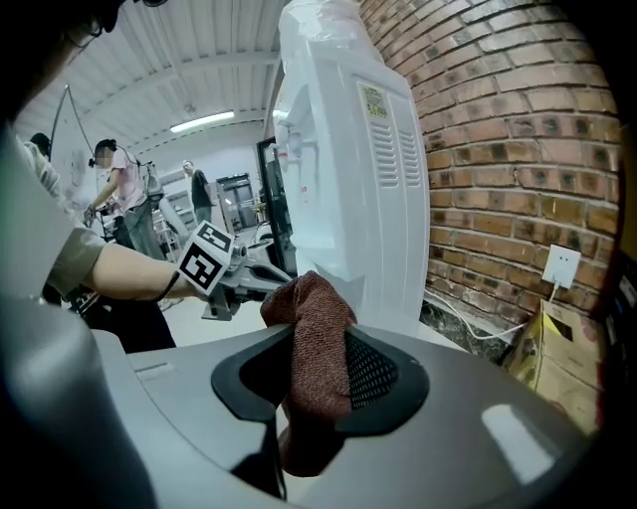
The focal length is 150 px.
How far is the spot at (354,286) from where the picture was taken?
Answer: about 10.0 in
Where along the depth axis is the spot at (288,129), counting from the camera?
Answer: about 9.3 in
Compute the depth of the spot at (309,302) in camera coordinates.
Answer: about 4.1 in
